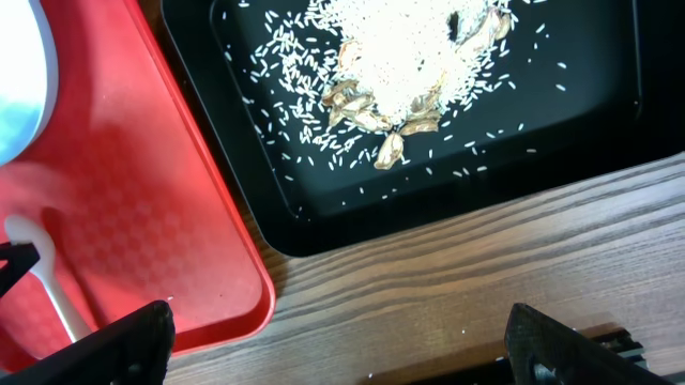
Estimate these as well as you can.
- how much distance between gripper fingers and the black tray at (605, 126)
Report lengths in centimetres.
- Roughly 23 cm
